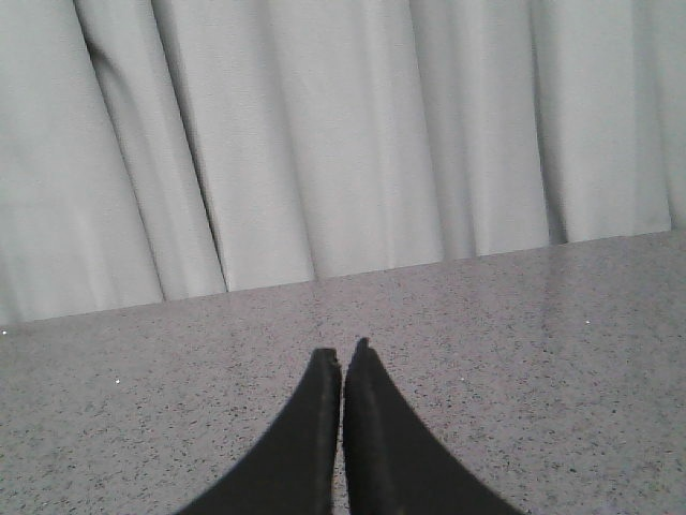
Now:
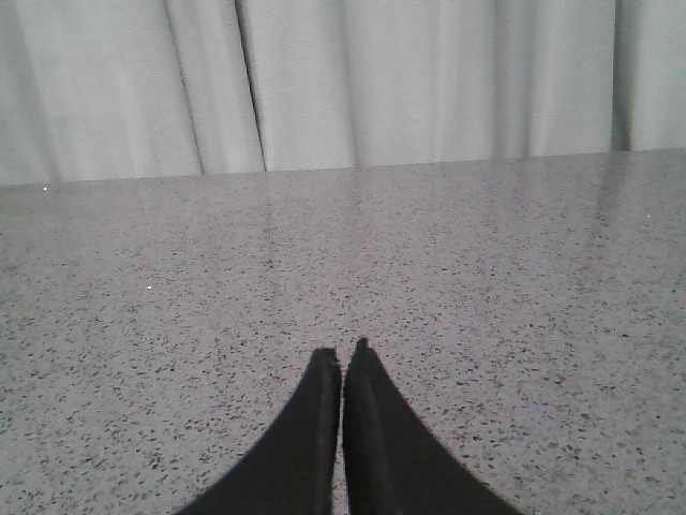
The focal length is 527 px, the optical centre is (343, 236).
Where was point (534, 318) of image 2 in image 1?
[490, 454]
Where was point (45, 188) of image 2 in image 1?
[4, 331]
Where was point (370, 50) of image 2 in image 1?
[318, 171]
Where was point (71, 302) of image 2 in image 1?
[34, 477]
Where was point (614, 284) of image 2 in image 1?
[561, 405]
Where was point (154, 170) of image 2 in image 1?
[115, 300]
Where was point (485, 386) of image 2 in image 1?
out of view
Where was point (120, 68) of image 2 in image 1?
[77, 207]
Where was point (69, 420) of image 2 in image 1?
out of view
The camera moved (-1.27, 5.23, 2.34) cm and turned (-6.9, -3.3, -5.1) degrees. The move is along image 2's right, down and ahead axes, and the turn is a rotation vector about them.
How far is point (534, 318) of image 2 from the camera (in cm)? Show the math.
In image 1: (490, 454)
Lens distortion: small
With the camera's turn undone = (490, 454) rotated by (6.9, 3.3, 5.1) degrees = (499, 399)
Disparity in y = 399 - 318 = 81 px
Pixels from centre = 399 - 236 = 163 px
Depth = (focal length × move down - pixels from centre × move ahead) / disparity = (527 × 5.23 - 163 × 2.34) / 81 = (2756.21 - 381.42) / 81 = 2374.79 / 81 = 29.3 cm
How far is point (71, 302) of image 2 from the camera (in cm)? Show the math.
In image 1: (34, 477)
Lens distortion: small
With the camera's turn undone = (34, 477) rotated by (6.9, 3.3, 5.1) degrees = (69, 373)
Disparity in y = 373 - 302 = 71 px
Pixels from centre = 373 - 236 = 137 px
Depth = (focal length × move down - pixels from centre × move ahead) / disparity = (527 × 5.23 - 137 × 2.34) / 71 = (2756.21 - 320.58) / 71 = 2435.63 / 71 = 34.3 cm
